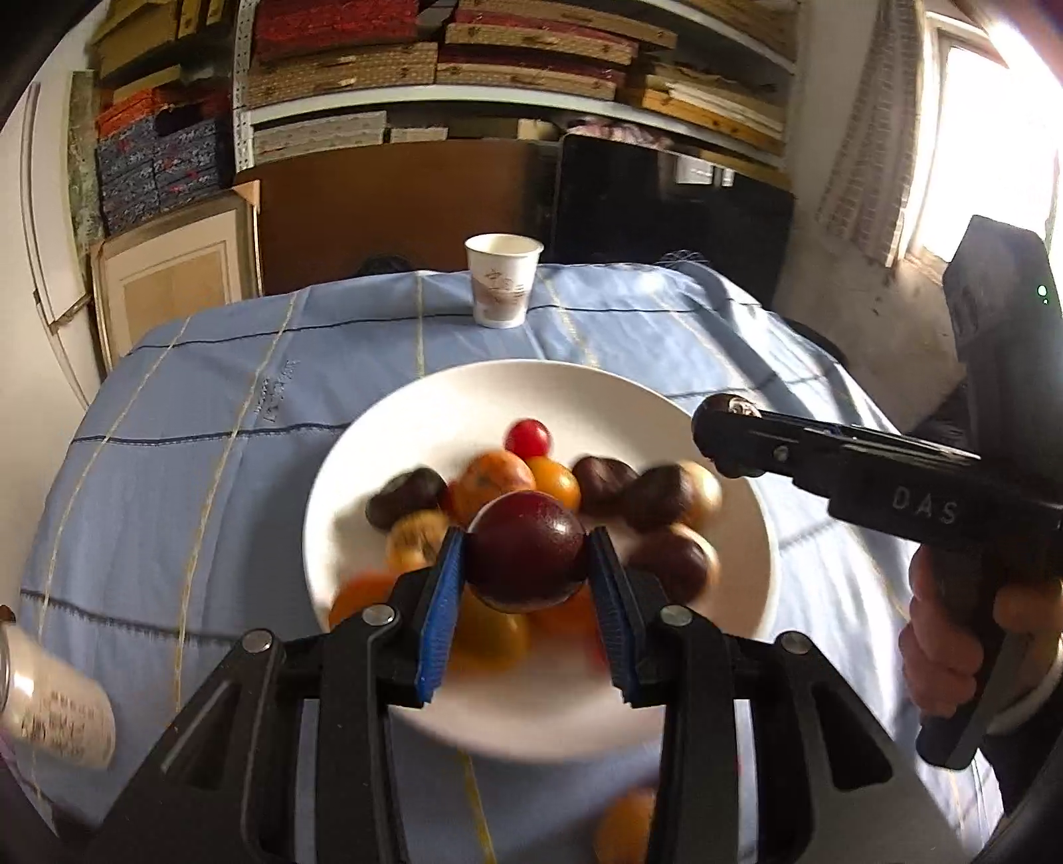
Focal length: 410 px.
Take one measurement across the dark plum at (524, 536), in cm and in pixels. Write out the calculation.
Actual span ≈ 3.6 cm
Edges: (522, 491), (529, 612)
Span in the image = √((529 - 522)² + (612 - 491)²) = 121 px
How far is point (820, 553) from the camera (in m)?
0.234
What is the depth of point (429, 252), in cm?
108.9
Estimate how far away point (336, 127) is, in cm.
80.6
